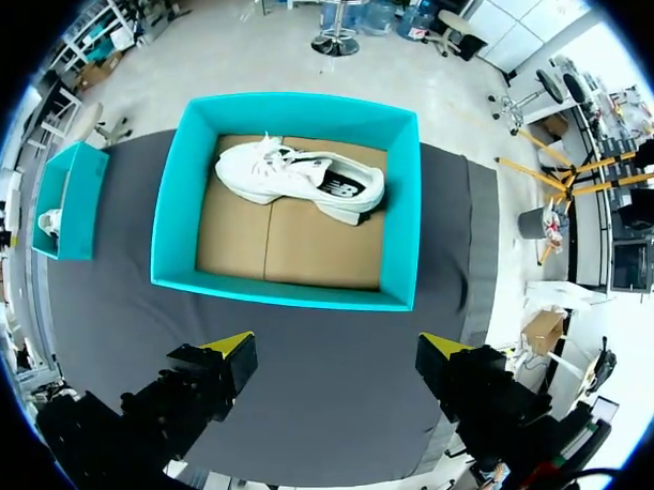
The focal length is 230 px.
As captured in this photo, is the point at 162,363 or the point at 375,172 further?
the point at 162,363

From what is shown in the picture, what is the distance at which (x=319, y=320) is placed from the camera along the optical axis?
40.0 cm

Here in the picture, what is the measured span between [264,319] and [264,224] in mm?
176

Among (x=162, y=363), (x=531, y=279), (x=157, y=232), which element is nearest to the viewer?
(x=157, y=232)

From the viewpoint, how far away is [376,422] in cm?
39.9

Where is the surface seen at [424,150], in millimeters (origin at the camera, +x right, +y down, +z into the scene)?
(212, -213, 434)

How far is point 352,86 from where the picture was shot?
48.92 inches

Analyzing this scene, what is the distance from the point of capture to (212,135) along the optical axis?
36.8 cm

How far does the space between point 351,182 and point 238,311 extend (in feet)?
1.026

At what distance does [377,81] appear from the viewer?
4.129 feet

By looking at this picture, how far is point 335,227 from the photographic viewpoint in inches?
15.95

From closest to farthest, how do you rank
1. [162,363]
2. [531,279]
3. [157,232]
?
[157,232] → [162,363] → [531,279]

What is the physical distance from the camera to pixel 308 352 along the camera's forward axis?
396 millimetres

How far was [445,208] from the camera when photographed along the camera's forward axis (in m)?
0.430

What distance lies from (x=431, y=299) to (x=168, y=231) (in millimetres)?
498

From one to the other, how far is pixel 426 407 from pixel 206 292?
546 millimetres

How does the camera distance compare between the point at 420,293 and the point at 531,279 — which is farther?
the point at 531,279

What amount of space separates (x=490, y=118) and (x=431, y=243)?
184.8 centimetres

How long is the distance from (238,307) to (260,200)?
0.202 meters

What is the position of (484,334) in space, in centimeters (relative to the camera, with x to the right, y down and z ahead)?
(39.1, 22.0, 42.8)

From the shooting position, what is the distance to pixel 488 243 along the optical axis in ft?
1.433

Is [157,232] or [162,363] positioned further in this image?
[162,363]

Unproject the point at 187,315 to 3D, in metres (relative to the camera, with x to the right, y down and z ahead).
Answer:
(-0.287, 0.139, 0.381)
